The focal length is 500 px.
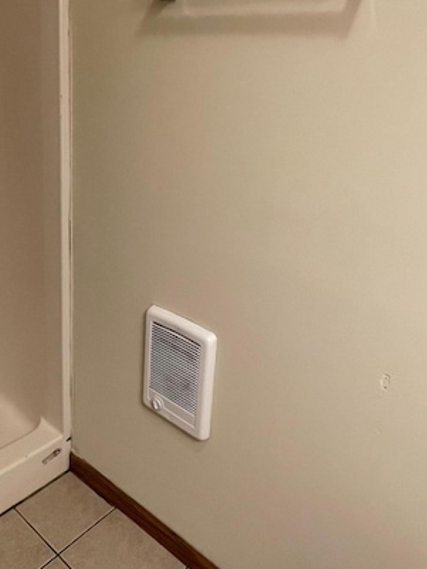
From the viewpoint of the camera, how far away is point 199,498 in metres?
1.34

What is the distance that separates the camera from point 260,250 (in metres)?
1.00

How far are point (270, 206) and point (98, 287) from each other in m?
0.62

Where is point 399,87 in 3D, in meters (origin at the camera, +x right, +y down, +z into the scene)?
(0.29, -0.31, 0.75)

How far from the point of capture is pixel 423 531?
0.95m

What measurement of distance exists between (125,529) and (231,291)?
2.83 ft

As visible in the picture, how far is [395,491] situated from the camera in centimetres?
96

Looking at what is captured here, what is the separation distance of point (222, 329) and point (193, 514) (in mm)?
543

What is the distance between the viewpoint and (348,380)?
96 cm

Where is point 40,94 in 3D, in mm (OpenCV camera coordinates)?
(-467, -517, 1283)

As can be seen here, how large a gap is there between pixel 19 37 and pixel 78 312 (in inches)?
31.0

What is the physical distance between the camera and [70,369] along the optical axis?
1.58 m

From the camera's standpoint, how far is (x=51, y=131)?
4.23ft

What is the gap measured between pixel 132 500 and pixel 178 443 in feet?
1.06

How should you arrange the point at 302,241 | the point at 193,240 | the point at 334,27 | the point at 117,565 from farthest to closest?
the point at 117,565 → the point at 193,240 → the point at 302,241 → the point at 334,27

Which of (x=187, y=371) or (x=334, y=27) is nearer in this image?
(x=334, y=27)

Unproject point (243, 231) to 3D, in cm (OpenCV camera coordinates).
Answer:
(6, -11, 101)

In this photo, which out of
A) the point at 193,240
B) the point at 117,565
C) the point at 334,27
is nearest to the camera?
the point at 334,27

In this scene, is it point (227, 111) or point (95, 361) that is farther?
point (95, 361)

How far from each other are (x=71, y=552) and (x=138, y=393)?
1.52 feet

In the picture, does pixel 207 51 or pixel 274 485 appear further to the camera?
pixel 274 485

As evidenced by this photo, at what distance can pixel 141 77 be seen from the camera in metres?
1.07

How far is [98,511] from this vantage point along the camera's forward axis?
1.59m
